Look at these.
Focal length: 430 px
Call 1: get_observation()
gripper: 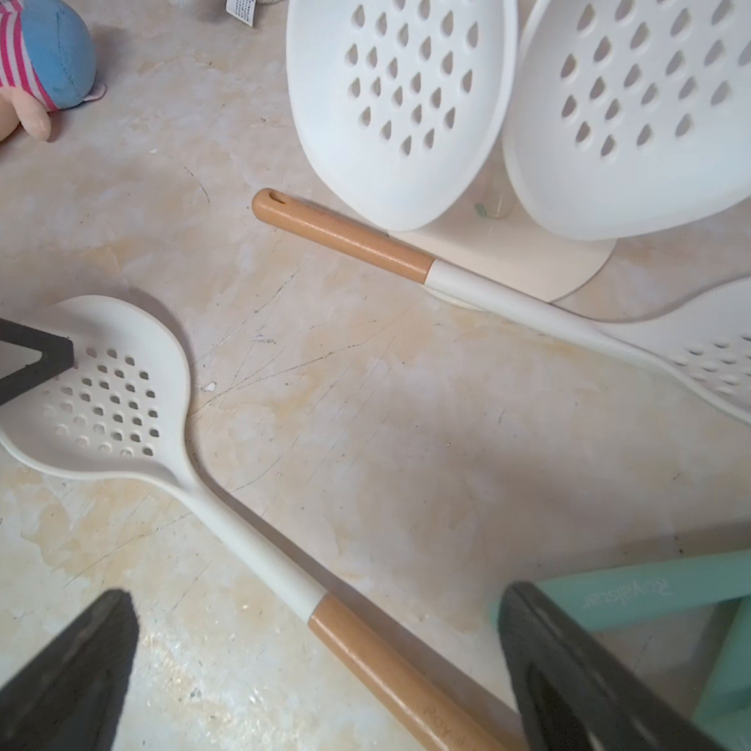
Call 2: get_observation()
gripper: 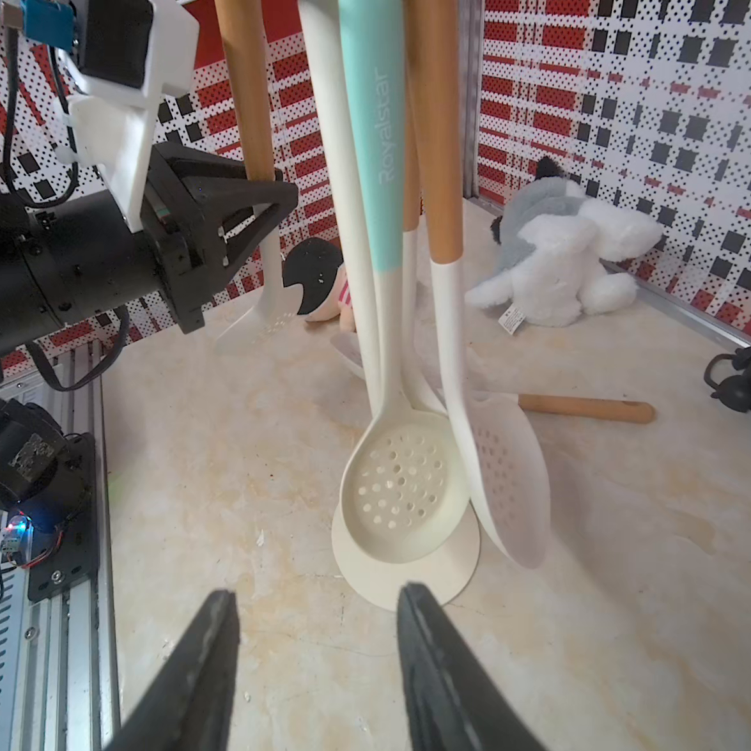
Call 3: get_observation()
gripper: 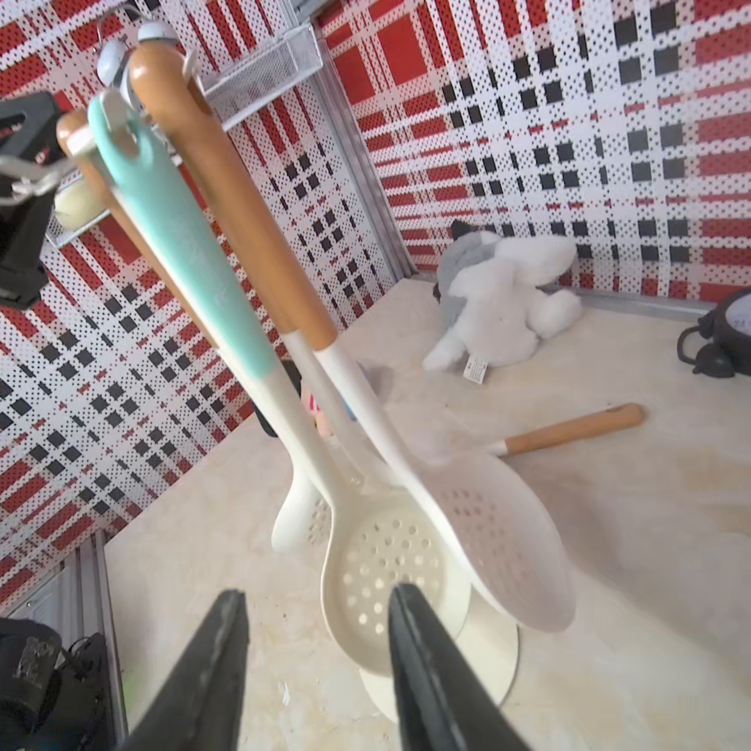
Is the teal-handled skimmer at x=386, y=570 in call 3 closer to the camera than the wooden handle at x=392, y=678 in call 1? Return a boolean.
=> false
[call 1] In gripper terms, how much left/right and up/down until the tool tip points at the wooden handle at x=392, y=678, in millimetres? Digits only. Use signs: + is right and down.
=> +35, +110
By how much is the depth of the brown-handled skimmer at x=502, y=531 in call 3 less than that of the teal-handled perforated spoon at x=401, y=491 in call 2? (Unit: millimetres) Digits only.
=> 47
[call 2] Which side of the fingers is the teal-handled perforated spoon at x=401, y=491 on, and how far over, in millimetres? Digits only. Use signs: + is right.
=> +62
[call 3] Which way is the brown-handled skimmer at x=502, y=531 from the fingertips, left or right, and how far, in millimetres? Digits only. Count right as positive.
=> +113
